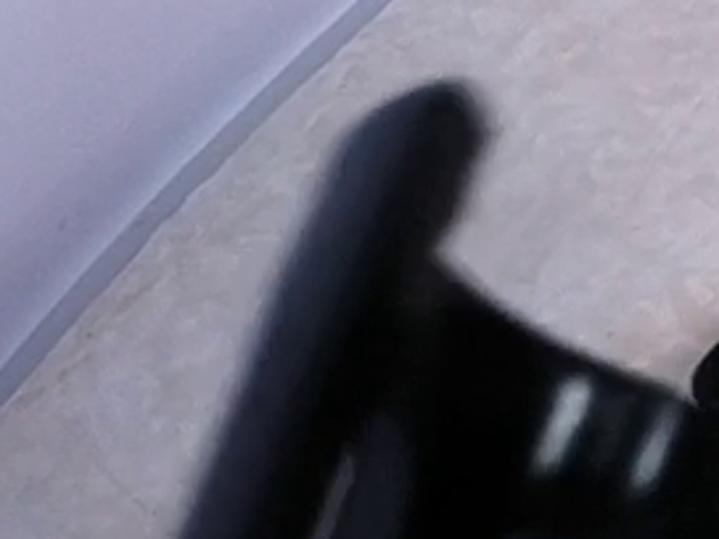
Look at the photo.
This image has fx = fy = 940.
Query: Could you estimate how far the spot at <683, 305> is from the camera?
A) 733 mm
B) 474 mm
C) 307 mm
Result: C
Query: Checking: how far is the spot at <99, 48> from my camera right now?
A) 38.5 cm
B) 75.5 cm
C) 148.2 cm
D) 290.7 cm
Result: A
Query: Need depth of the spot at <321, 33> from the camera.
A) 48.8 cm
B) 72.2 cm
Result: A
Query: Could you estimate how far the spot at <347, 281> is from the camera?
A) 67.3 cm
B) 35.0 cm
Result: B
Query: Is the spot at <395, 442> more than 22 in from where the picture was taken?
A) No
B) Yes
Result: A
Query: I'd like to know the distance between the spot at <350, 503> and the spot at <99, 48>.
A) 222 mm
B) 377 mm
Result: A
